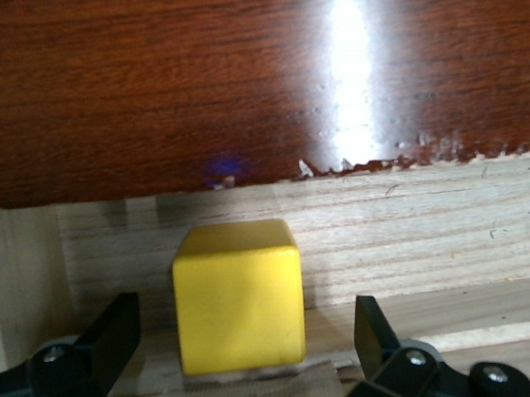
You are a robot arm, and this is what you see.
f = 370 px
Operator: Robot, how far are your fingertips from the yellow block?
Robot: 2.6 cm.
